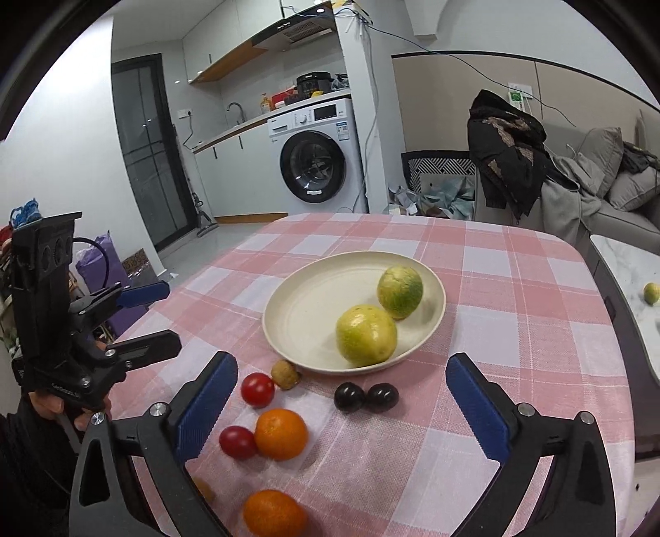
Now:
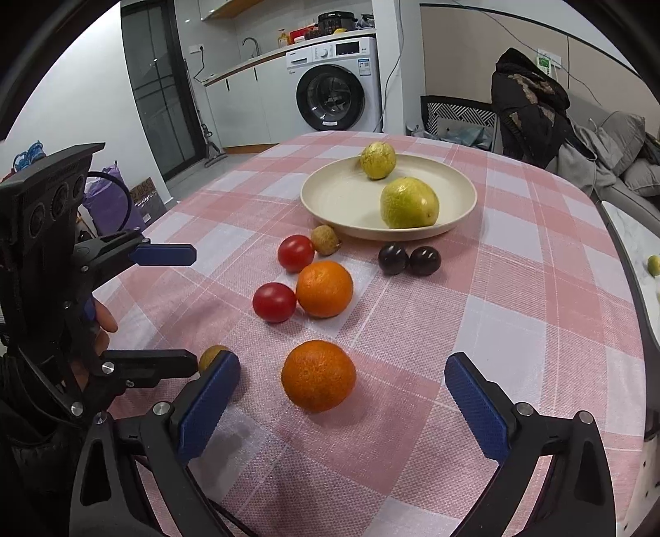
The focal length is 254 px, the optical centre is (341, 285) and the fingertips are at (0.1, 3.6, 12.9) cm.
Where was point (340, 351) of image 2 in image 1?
[291, 501]
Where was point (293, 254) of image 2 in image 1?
[254, 393]
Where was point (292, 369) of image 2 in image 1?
[248, 516]
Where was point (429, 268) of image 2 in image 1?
[386, 406]
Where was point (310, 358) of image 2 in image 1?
[262, 508]
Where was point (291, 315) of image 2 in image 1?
[253, 454]
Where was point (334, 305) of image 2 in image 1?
[288, 453]
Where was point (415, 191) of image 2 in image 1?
[366, 329]
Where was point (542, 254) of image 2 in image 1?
[520, 355]
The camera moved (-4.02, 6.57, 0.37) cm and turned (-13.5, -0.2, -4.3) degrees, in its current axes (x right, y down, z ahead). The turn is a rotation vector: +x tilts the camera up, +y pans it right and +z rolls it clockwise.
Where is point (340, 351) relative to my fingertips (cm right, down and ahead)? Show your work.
Match in image 1: (291, 501)
Lens distortion: too large to triangulate
Depth by eye: about 13.7 cm
Right of the camera = (x - centre x) * depth / focal length = (340 - 341) * 13.7 / 254 = -0.1 cm
Down from the camera = (y - centre y) * depth / focal length = (351 - 285) * 13.7 / 254 = 3.6 cm
From the fingertips = (right, down, depth) - fingertips = (-0.1, 3.6, 13.7) - (0.1, 3.6, 12.9) = (-0.2, 0.0, 0.8) cm
Between the fingers? maybe
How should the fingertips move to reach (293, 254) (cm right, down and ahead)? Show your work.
Match in image 1: (254, 393)
Lens distortion: too large to triangulate
Depth by eye: about 20.8 cm
Right of the camera = (x - centre x) * depth / focal length = (293 - 341) * 20.8 / 254 = -3.9 cm
Down from the camera = (y - centre y) * depth / focal length = (254 - 285) * 20.8 / 254 = -2.5 cm
From the fingertips = (right, down, depth) - fingertips = (-3.9, -2.5, 20.8) - (0.1, 3.6, 12.9) = (-4.0, -6.1, 7.9) cm
Between the fingers? no
